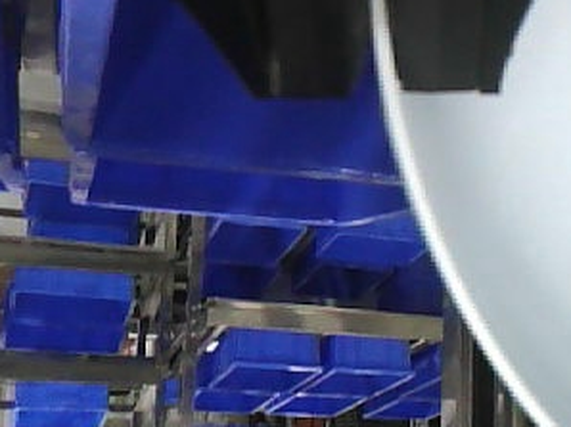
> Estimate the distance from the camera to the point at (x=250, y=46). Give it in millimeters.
109 mm.
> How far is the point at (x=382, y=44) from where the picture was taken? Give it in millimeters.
112 mm.
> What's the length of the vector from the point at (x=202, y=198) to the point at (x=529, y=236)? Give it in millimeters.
1004 mm.
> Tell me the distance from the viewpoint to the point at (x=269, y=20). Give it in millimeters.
106 mm.
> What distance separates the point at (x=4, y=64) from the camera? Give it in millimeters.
905 mm.
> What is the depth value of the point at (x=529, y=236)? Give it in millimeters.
148 mm.
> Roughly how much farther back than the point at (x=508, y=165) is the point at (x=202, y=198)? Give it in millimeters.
994 mm.
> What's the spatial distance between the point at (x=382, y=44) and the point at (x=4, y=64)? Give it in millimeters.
842 mm.
